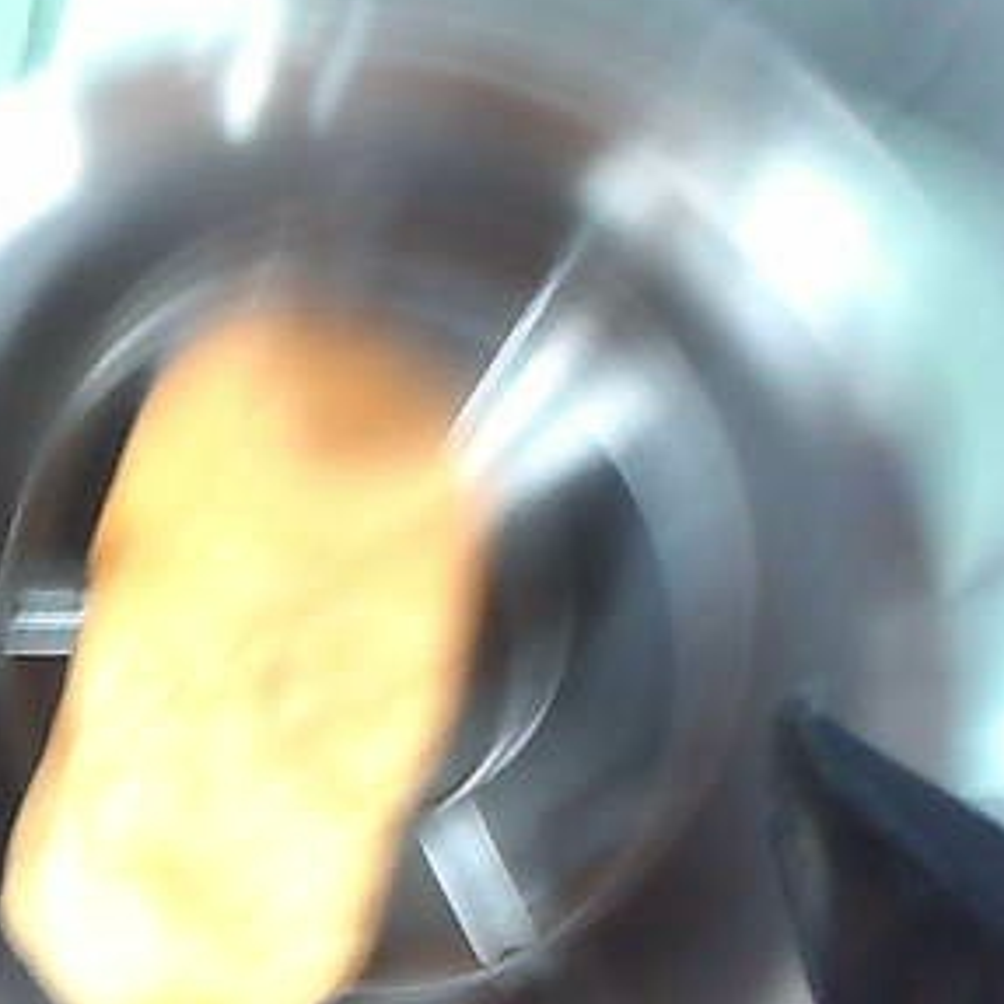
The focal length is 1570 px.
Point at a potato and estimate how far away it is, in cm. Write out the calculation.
Pixel: (288, 564)
Endpoints: (82, 634), (450, 736)
Apparent span = √((450 − 82)² + (736 − 634)²) = 382 px
Actual span ≈ 4.7 cm
Depth = focal length × actual span ÷ apparent span = 1570 × 4.7 ÷ 382 = 19.3 cm
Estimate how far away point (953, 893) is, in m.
0.093
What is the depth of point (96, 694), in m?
0.194
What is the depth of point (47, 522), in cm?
22.1
